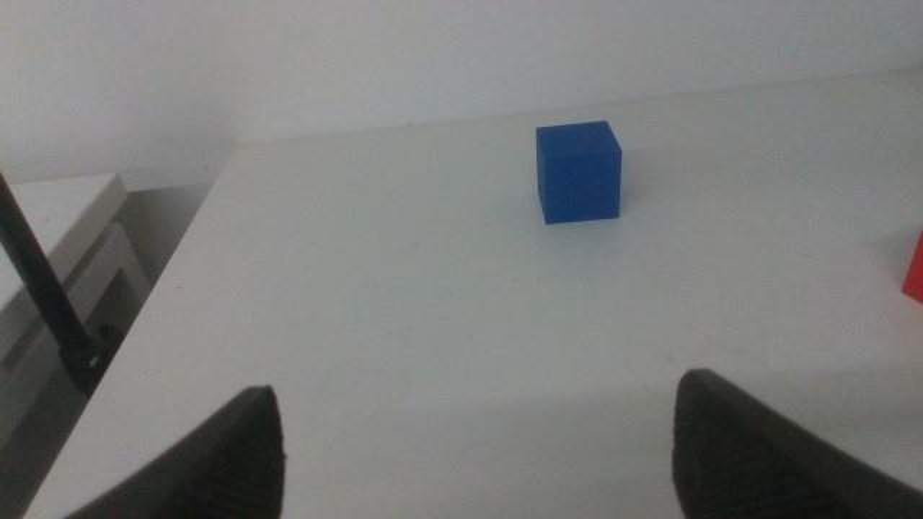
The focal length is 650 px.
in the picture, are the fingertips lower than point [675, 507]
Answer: No.
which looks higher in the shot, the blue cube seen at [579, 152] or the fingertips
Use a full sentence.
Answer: The blue cube seen at [579, 152] is higher in the shot.
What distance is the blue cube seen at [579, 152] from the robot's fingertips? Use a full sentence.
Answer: The gap between the jaw tips and the blue cube seen at [579, 152] is about 0.324 m.
